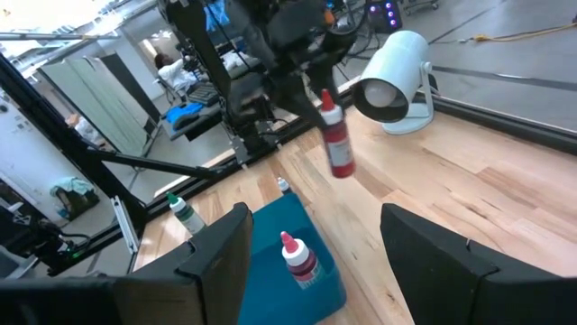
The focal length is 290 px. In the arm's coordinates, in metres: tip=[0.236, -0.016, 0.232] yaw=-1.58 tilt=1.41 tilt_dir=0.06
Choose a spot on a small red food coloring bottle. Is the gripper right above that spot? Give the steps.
Small red food coloring bottle: at (336, 143)
Where the gripper would land: below the image
Offset right in the image ≈ 0.008 m
Offset up in the image ≈ 0.246 m
Image right, in the arm's axes = (cos(yaw), sin(yaw)) = (cos(-1.58), sin(-1.58)) = (-0.009, -1.000)
Image up, in the arm's axes = (-sin(yaw), cos(yaw)) = (1.000, -0.009)
Move = offset right × image right + offset up × image up = 0.008 × (-0.009, -1.000) + 0.246 × (1.000, -0.009) = (0.246, -0.010) m
New position = tip + move = (0.236, -0.016) + (0.246, -0.010) = (0.482, -0.026) m
Length of the move = √(0.246² + (-0.010)²) = 0.246 m
Lined up (within 0.02 m)? 0.246 ≥ 0.02, so no
